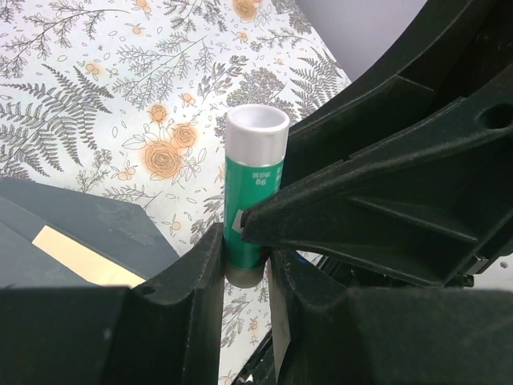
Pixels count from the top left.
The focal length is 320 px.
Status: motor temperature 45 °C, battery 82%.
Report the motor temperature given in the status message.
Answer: The motor temperature is 45 °C.
Need the left-right offset of the glue stick near x=255, y=184 wrt the fingertips. (Unit: mm)
Answer: right by 3
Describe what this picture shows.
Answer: A black gripper holds a green tube-shaped item with a white top above a white surface patterned with ferns and orange flowers, with a dark grey object bearing a cream strip at the left.
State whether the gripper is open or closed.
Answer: Closed around an object
Looking at this photo, what's the depth of the glue stick near x=255, y=184? (Unit: mm) Just the number.
Answer: 100
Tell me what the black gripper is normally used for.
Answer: It is normally used for grasping and holding objects.
